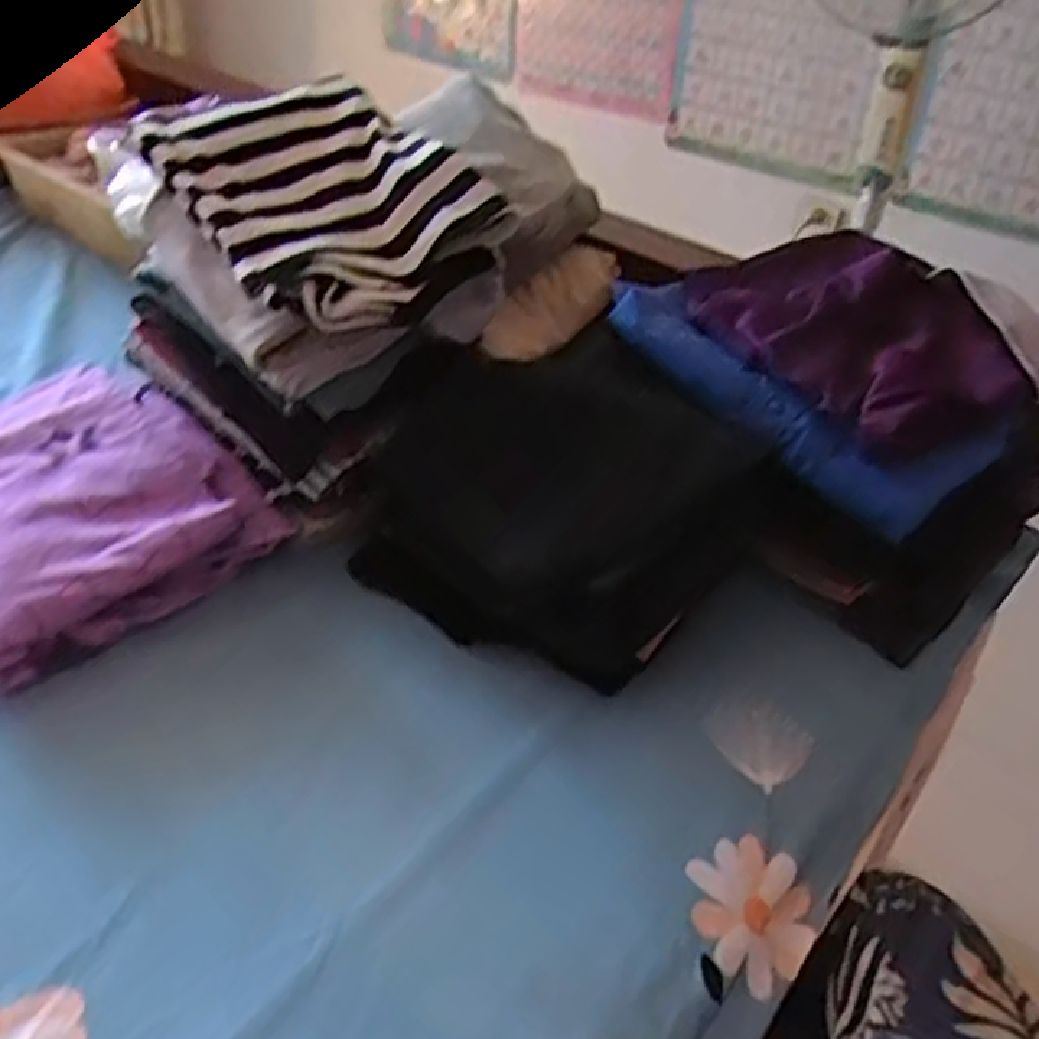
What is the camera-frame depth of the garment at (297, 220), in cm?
76.0
